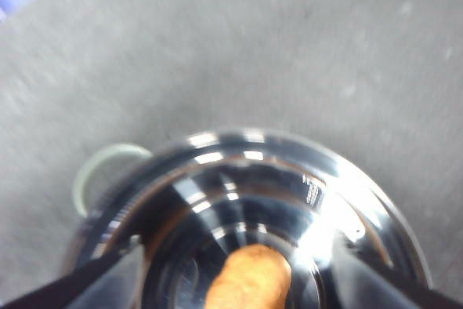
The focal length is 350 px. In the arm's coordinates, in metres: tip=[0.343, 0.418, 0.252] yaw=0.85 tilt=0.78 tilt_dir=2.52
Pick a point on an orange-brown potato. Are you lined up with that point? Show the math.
Orange-brown potato: pixel (247, 301)
Going straight down, the gripper lands at: (254, 288)
Error right in the picture: about -0.005 m
Error up in the picture: about -0.010 m
Picture right, in the arm's axes = (cos(yaw), sin(yaw)) = (cos(0.85), sin(0.85)) = (0.660, 0.751)
Picture up, in the arm's axes = (-sin(yaw), cos(yaw)) = (-0.751, 0.660)
Move = error right * picture right + error up * picture up = -0.005 * (0.660, 0.751) + (-0.010) * (-0.751, 0.660) = (0.004, -0.010) m
Target = tip + move = (0.343, 0.418) + (0.004, -0.010) = (0.347, 0.408) m
Distance to move = sqrt(0.004^2 + (-0.010)^2) = 0.011 m
Lined up (within 0.02 m)? 0.011 < 0.02, so yes
